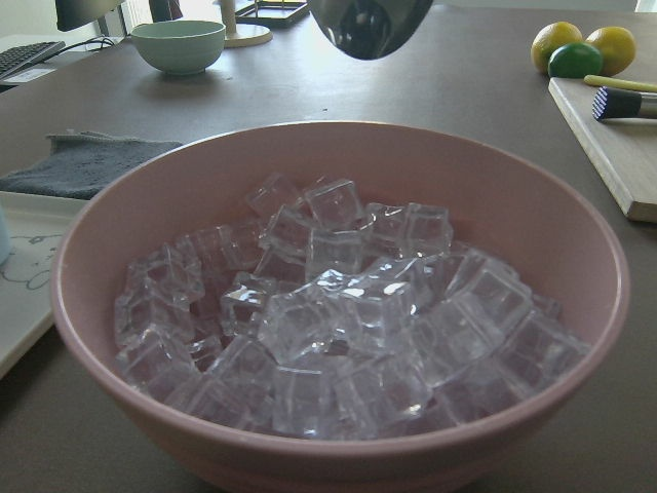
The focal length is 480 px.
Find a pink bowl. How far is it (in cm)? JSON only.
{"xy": [509, 207], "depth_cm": 22.8}
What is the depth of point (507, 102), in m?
0.583
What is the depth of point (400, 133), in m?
0.250
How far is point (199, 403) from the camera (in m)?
0.154
